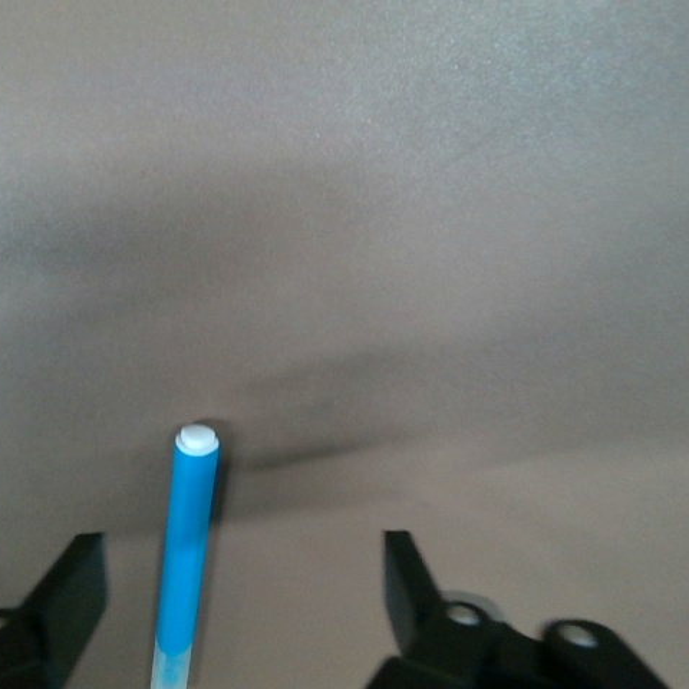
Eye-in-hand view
Q1. by how far is the blue marker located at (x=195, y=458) above or below the gripper axis in the wrist cam image
(in centimetres) Round it. Tell me briefly.
A1. Go 2cm up.

Q2. The blue marker, relative to the gripper: left side or right side? Tell me briefly.
A2. My answer: left.

Q3. Tell me whether the jaws would still fall short of the blue marker once pushed 6cm along their axis.
A3. No.

